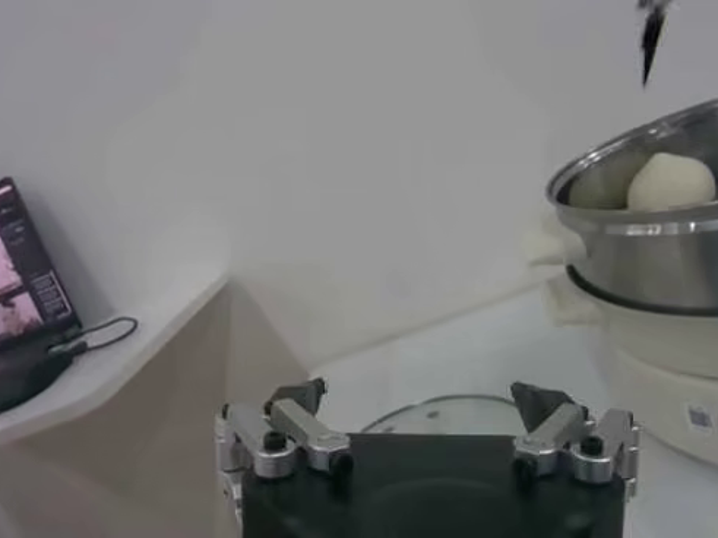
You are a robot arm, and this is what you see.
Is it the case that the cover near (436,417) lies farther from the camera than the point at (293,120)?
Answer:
no
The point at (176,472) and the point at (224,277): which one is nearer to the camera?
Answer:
The closer one is the point at (224,277).
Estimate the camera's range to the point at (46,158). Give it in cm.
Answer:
Somewhere near 77.6 centimeters.
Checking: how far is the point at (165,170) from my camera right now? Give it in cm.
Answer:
Roughly 75.8 centimeters from the viewpoint.
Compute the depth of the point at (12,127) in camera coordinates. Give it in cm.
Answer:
About 76.7 centimeters from the camera.
